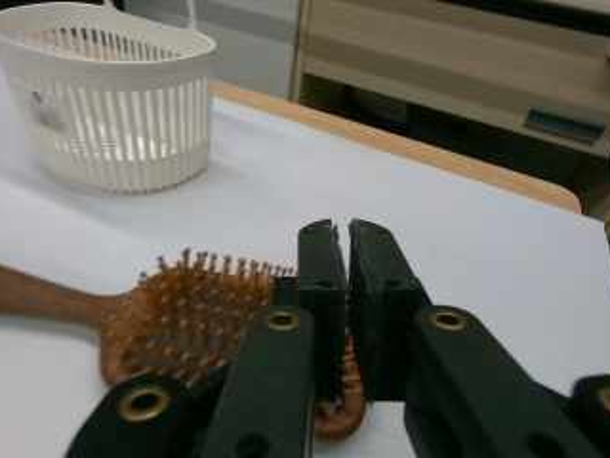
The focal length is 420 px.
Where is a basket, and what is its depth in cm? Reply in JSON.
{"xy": [107, 90], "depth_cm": 26.0}
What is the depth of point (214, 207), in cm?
31.7
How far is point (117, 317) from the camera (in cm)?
20.5
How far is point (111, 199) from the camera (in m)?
0.309
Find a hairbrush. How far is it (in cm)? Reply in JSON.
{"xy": [189, 319], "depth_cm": 20.0}
